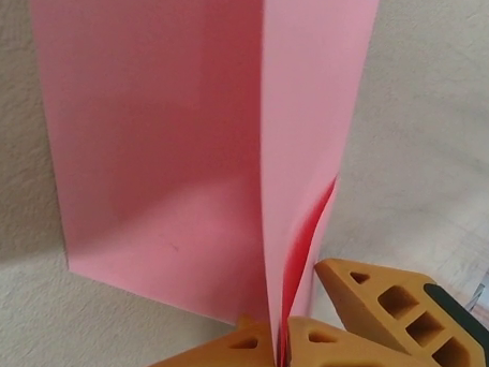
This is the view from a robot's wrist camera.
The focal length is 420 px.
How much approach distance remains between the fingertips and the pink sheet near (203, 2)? around 0.7 inches
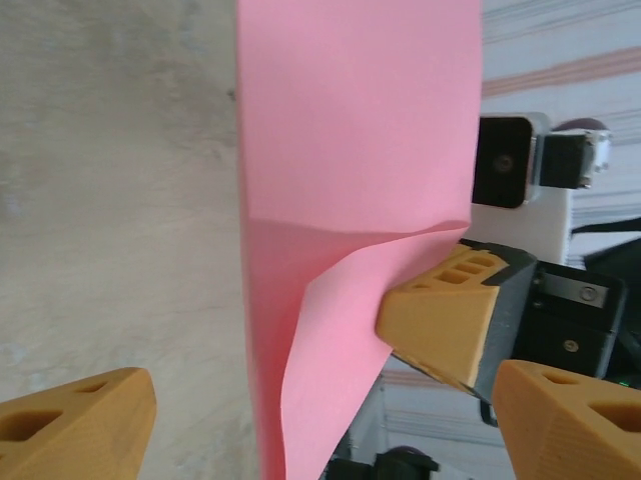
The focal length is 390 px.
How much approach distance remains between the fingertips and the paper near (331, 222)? around 1.2 inches
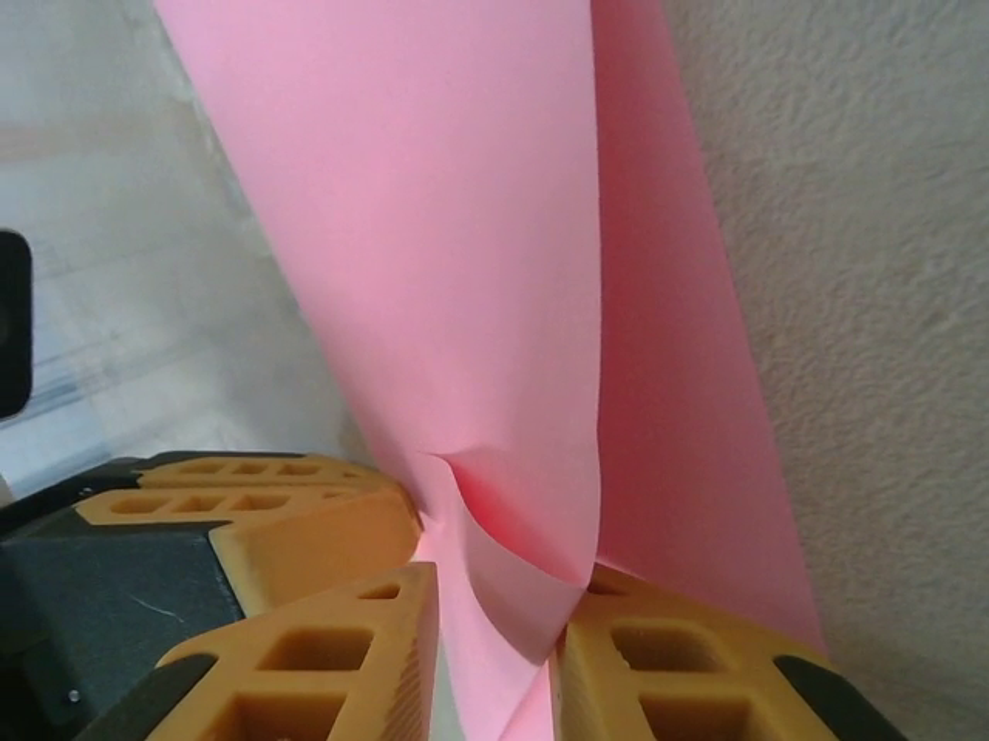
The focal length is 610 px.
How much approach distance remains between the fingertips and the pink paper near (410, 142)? around 1.2 inches
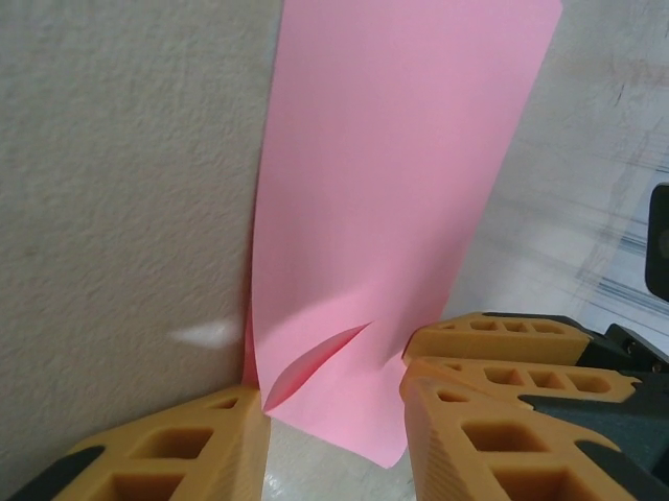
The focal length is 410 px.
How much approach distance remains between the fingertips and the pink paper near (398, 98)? around 1.2 inches
